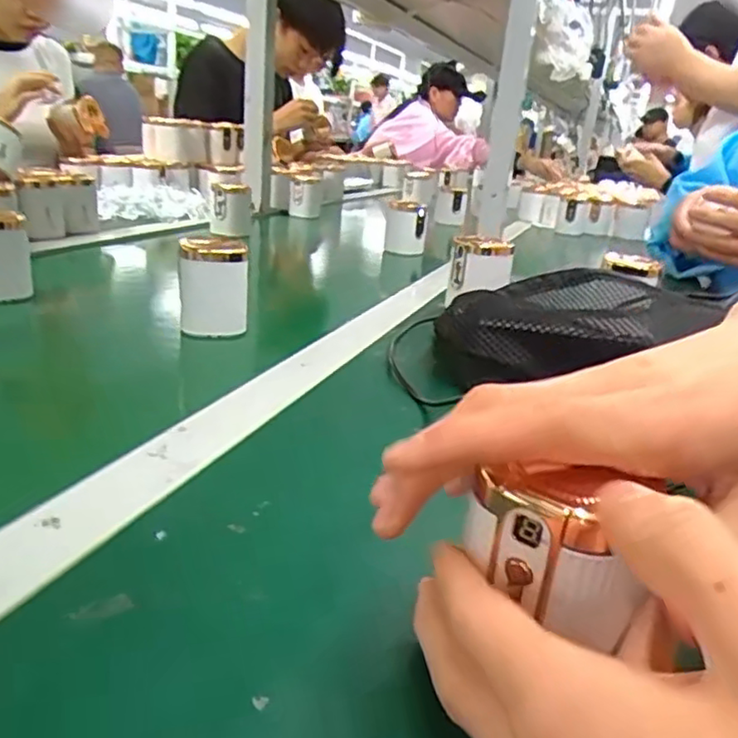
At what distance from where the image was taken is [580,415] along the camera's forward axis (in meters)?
0.192

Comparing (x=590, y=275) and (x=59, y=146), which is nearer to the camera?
(x=590, y=275)

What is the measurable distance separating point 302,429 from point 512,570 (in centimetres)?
20.6

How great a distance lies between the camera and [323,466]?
0.351 metres

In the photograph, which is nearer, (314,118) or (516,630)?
(516,630)

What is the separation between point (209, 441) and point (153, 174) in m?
0.906

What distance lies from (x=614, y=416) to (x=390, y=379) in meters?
0.285

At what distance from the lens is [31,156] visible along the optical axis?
1232 mm

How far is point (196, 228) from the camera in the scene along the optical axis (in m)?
1.025

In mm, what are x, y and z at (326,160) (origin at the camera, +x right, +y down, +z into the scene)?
(-120, -587, 1852)

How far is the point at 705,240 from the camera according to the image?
73.1 cm

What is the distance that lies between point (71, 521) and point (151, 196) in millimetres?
896

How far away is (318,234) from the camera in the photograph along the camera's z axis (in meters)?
1.227

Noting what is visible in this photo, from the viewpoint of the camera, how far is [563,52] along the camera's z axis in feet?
4.379

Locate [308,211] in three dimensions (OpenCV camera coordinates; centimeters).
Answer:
(-11.1, -29.0, 121.5)

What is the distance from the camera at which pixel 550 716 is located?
0.131m

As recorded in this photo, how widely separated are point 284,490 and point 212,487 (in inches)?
1.37

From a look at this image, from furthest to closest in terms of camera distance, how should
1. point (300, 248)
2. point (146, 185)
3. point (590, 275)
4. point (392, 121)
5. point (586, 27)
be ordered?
1. point (392, 121)
2. point (586, 27)
3. point (300, 248)
4. point (146, 185)
5. point (590, 275)

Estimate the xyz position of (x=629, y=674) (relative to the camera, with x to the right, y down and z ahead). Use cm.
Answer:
(5.1, 6.0, 13.0)

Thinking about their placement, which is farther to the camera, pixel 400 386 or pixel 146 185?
pixel 146 185

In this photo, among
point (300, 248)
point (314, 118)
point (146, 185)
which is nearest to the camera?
point (146, 185)

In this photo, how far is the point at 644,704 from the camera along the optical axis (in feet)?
0.401

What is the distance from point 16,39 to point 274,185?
0.511m
